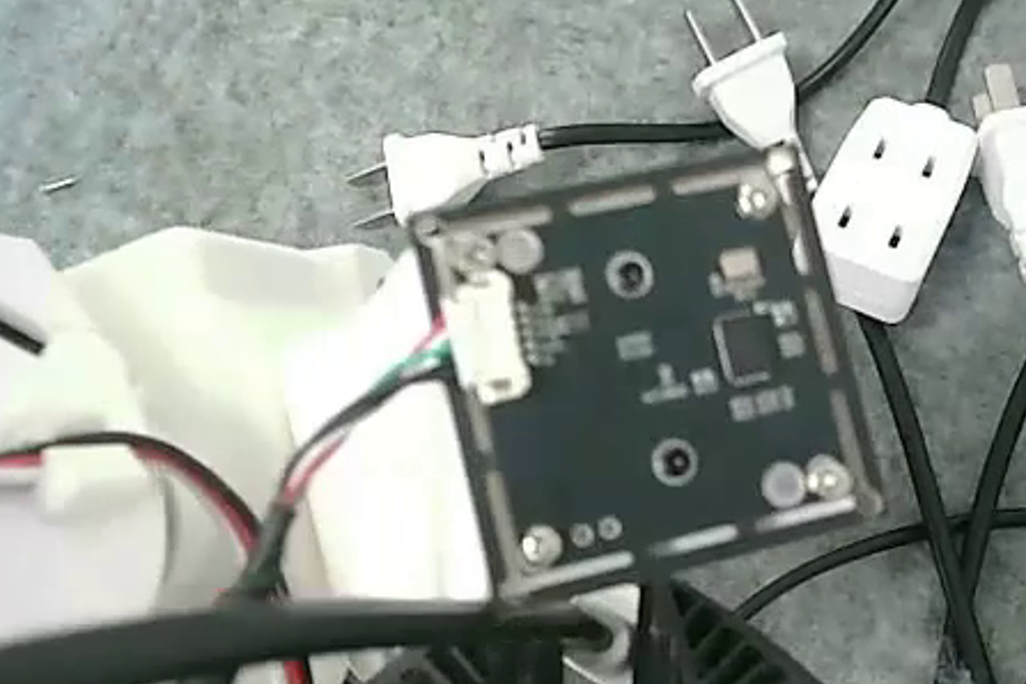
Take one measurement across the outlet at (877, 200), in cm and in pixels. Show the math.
Real span ≈ 3.0 cm
Endpoints: (826, 177), (945, 231)
Span in the image = √((945 − 826)² + (231 − 177)²) = 131 px
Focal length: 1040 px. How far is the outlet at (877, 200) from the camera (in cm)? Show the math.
Distance = focal length × real span ÷ span in the image = 1040 × 3.0 ÷ 131 = 23.8 cm
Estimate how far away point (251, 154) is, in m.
0.278
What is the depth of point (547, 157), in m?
0.269
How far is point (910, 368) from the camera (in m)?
0.254
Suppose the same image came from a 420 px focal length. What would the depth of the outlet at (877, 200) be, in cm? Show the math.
Distance = focal length × real span ÷ span in the image = 420 × 3.0 ÷ 131 = 9.6 cm
